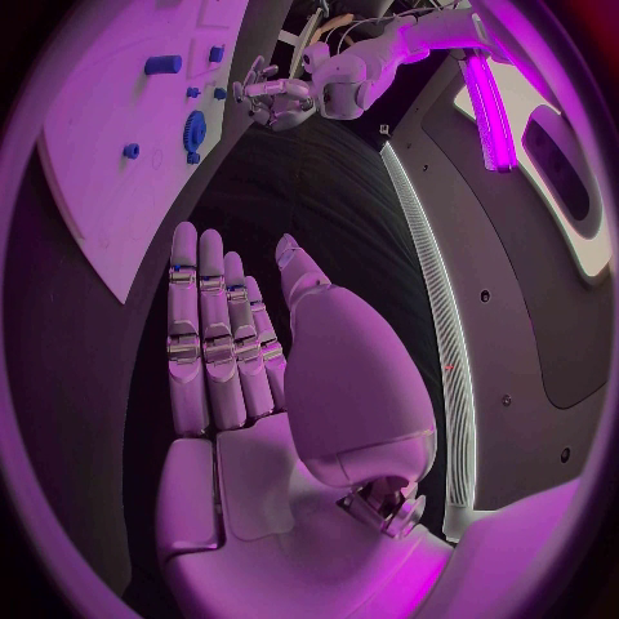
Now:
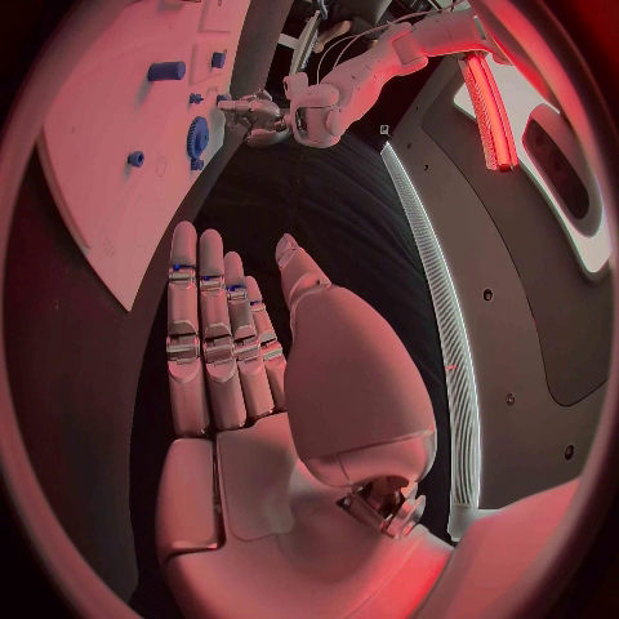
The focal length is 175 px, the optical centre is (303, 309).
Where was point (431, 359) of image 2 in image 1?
[428, 359]
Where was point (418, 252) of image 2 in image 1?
[416, 252]
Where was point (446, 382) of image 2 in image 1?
[443, 382]
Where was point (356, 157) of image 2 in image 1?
[356, 156]
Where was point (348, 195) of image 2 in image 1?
[347, 193]
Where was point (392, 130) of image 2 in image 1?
[392, 130]
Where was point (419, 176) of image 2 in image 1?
[419, 176]
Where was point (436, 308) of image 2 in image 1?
[433, 310]
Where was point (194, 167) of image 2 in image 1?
[190, 160]
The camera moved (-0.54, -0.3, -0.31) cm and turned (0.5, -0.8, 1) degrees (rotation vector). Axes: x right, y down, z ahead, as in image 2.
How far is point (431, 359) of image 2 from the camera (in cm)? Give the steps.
Match in image 1: (428, 359)
Lens distortion: too large to triangulate
Depth by eye ≈ 106.1 cm
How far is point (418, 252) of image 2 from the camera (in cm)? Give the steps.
Match in image 1: (416, 252)
Lens distortion: too large to triangulate
Depth by eye ≈ 154.3 cm
